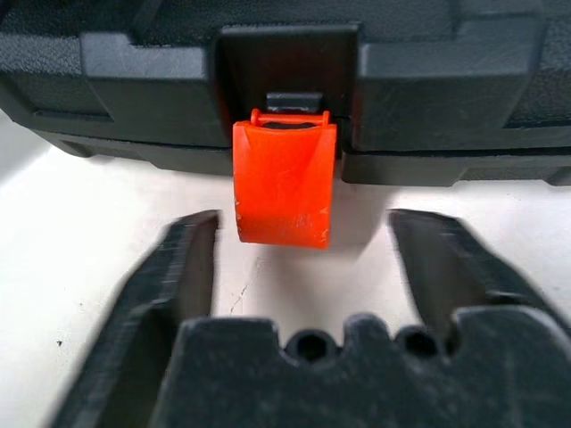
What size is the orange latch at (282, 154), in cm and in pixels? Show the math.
Real size ≈ 3.8 cm
Opposite edges: (278, 244), (286, 100)
Size in the image = √((286 − 278)² + (244 − 100)²) = 144 px
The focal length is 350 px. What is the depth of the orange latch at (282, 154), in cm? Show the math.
Distance = focal length × real size ÷ size in the image = 350 × 3.8 ÷ 144 = 9.2 cm
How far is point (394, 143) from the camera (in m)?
0.094
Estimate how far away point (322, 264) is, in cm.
11.9
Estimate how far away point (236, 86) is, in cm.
9.2
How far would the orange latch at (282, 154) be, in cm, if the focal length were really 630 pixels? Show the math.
Distance = focal length × real size ÷ size in the image = 630 × 3.8 ÷ 144 = 16.6 cm
